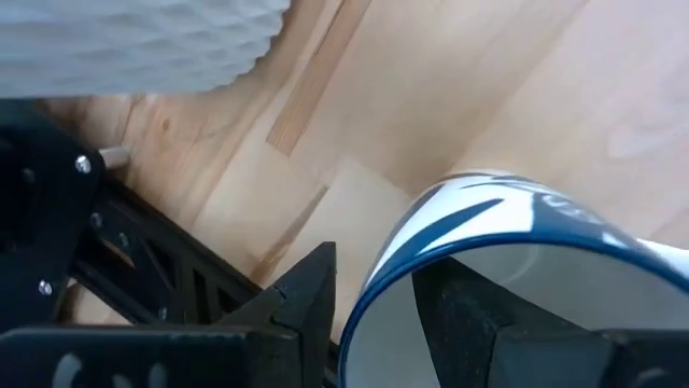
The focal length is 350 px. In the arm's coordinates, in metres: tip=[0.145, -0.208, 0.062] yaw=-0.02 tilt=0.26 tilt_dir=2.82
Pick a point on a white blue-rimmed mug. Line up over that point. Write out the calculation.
White blue-rimmed mug: pixel (489, 220)
Where the gripper would land: (403, 194)
Error right in the picture ≈ 0.028 m
Error up in the picture ≈ 0.022 m (measured parallel to the ground, though from here the point appears below the landing spot)
Picture right, in the arm's axes = (cos(yaw), sin(yaw)) = (cos(-0.02), sin(-0.02)) = (1.000, -0.020)
Picture up, in the arm's axes = (-sin(yaw), cos(yaw)) = (0.020, 1.000)
Move = error right · picture right + error up · picture up = 0.028 · (1.000, -0.020) + 0.022 · (0.020, 1.000) = (0.028, 0.021) m
Goal = tip + move = (0.145, -0.208) + (0.028, 0.021) = (0.173, -0.187) m
Length of the move = √(0.028² + 0.021²) = 0.035 m
Lined up before moving (within 0.02 m)? 0.035 ≥ 0.02, so no
